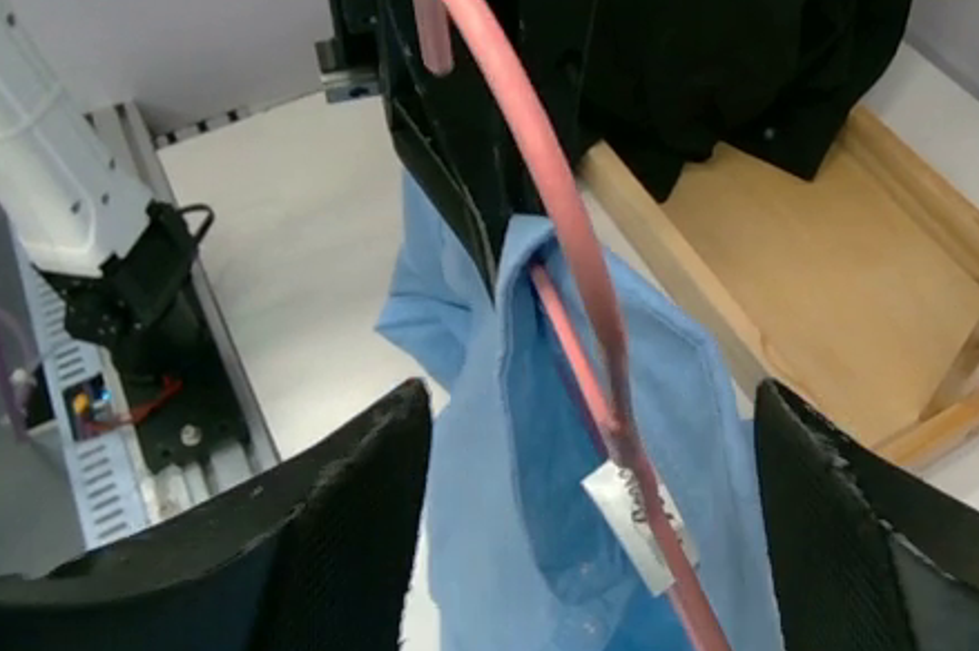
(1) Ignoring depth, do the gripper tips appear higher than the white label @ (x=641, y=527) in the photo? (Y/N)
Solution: Y
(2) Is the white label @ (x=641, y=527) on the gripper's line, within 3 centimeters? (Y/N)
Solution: N
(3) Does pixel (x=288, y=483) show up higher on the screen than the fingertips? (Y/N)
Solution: N
